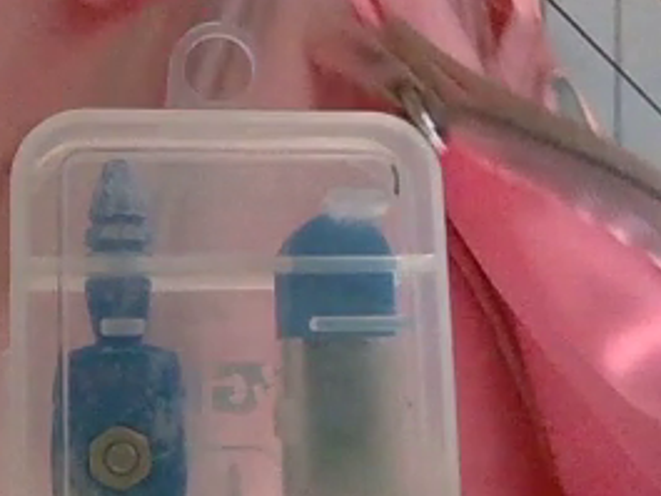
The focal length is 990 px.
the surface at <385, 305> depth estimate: 3.5 inches
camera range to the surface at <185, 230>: 3.4 inches
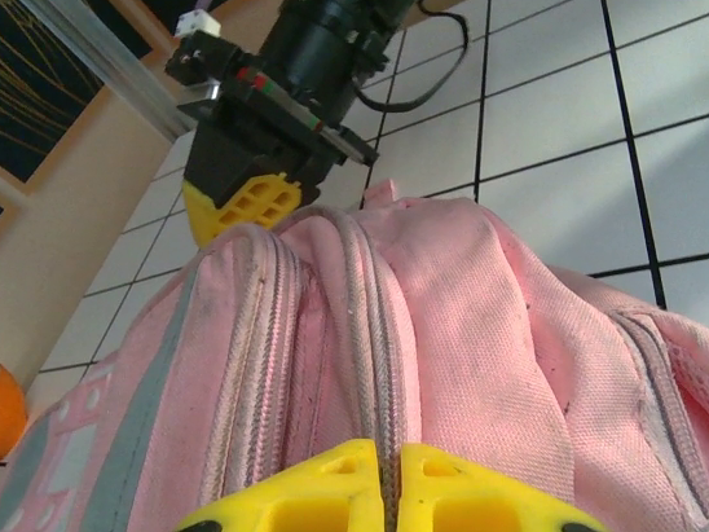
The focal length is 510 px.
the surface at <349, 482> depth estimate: 2.9 inches
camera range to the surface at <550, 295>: 5.6 inches
